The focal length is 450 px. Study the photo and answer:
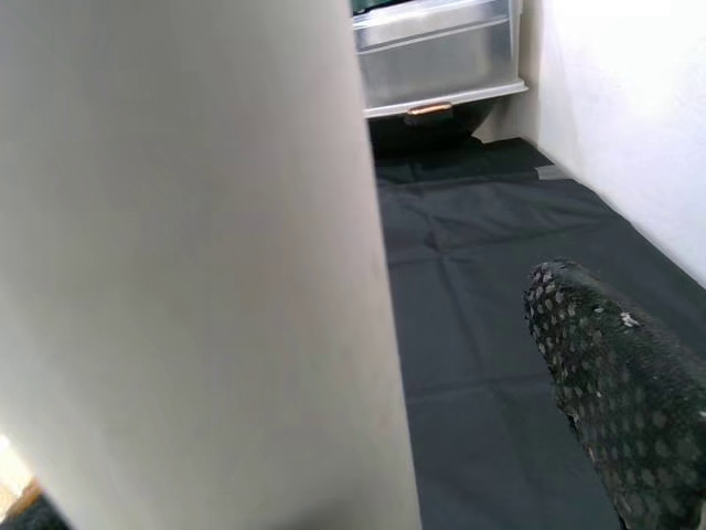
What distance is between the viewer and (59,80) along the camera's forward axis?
0.134ft

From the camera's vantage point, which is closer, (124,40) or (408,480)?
(124,40)

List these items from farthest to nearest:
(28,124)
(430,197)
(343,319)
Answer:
1. (430,197)
2. (343,319)
3. (28,124)

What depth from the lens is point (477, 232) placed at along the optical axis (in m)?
0.549

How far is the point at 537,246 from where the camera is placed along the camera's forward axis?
499mm

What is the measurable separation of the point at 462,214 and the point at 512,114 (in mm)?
276

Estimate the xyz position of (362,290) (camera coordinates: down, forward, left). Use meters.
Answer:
(0.005, 0.063, -0.001)

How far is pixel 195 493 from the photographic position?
2.31 inches

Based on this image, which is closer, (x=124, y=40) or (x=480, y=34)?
(x=124, y=40)

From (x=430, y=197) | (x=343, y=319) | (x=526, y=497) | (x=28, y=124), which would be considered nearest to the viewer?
(x=28, y=124)

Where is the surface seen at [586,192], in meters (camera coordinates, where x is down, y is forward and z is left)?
(-0.089, 0.610, -0.319)

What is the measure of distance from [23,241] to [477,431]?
11.35 inches

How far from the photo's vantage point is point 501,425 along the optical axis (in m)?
0.286

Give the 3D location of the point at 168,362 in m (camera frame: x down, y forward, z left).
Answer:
(0.012, 0.051, 0.021)

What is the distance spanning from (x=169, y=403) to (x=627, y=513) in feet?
0.221

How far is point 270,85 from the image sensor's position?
0.049 meters

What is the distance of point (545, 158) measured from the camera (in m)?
0.717

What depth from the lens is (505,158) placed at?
0.744 metres

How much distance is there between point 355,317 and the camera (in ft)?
0.207

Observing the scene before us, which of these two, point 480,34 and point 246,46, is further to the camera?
point 480,34

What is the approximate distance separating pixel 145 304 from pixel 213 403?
0.016 m

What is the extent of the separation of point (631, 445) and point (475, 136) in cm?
87.8

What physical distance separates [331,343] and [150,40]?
4.1 centimetres
